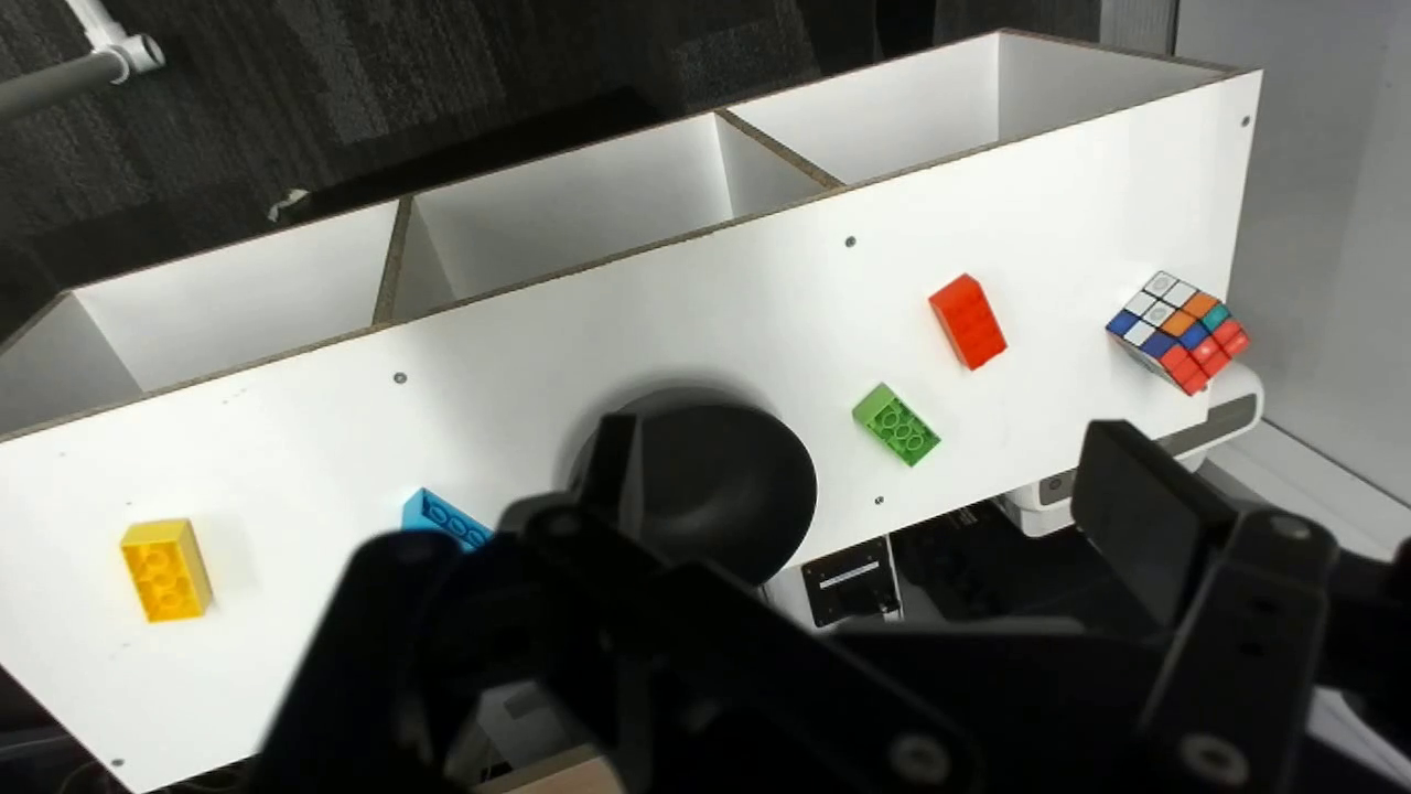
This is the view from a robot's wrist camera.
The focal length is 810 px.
Operator: Please compare the green brick at column 896, row 426 and the white shelf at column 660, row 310 and say which is nearer to the camera.
[A] the green brick [B] the white shelf
Robot: [B]
Operator: What's nearer the camera in this picture, the yellow brick at column 165, row 569 or the puzzle cube?
[A] the yellow brick [B] the puzzle cube
Robot: [A]
Operator: What length does the yellow brick at column 165, row 569 have?
[A] 32 mm [B] 132 mm [C] 16 mm [D] 65 mm
Robot: [D]
Operator: Need depth of the black bowl from the camera.
[A] 325 mm [B] 545 mm
Robot: [B]
